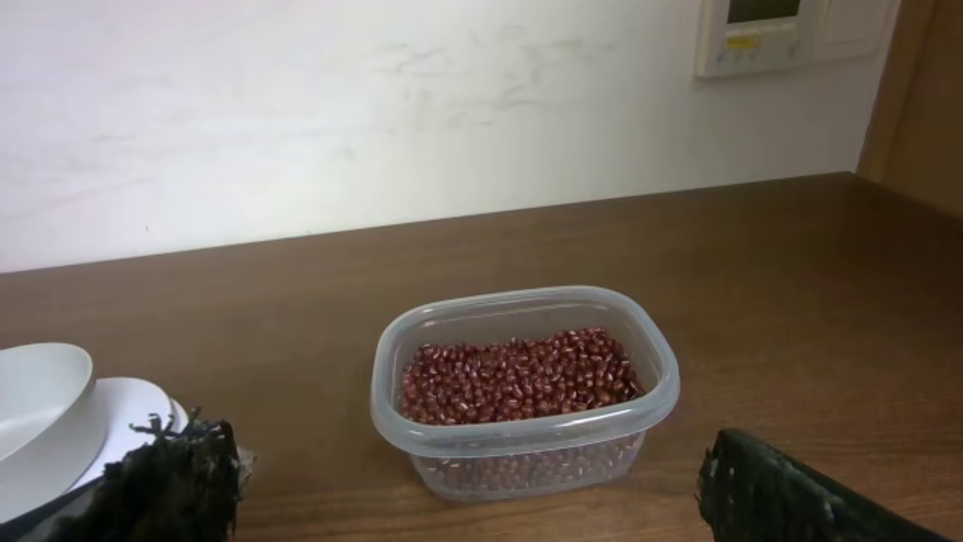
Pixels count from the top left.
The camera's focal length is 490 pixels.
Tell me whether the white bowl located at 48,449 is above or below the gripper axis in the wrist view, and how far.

down 0.108 m

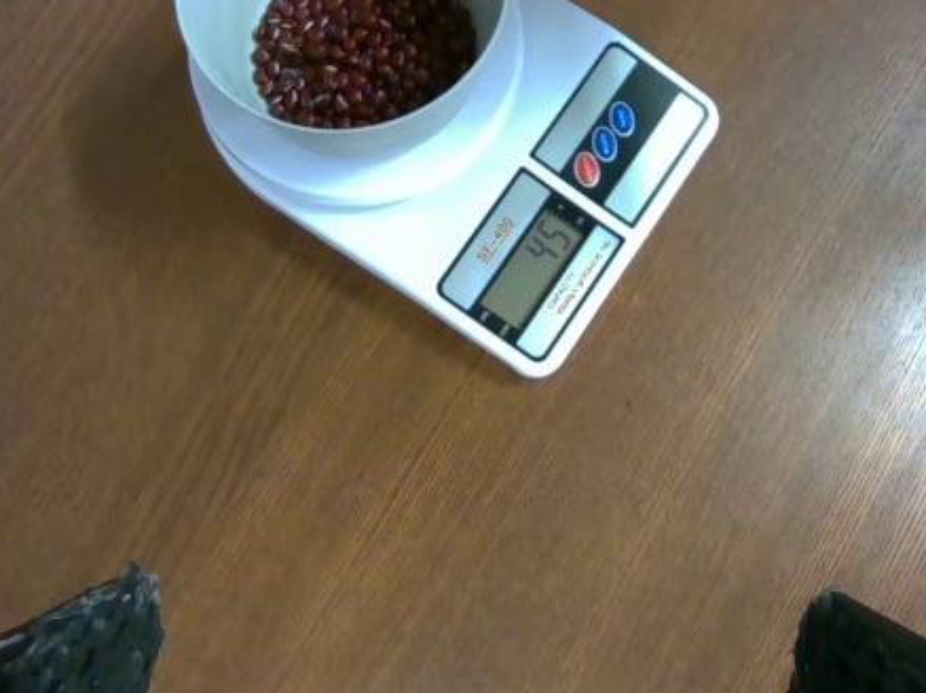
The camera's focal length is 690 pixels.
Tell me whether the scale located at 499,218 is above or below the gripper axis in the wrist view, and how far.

up 0.005 m

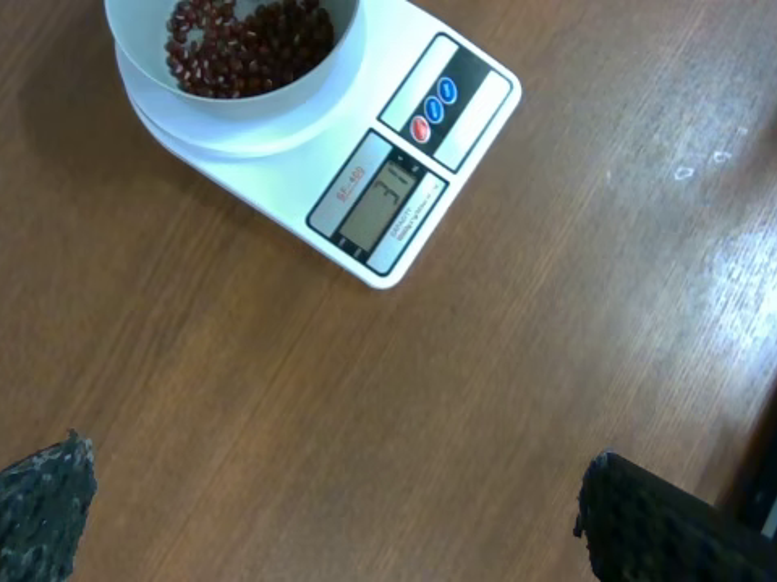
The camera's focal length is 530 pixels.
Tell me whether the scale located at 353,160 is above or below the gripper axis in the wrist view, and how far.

up 0.008 m

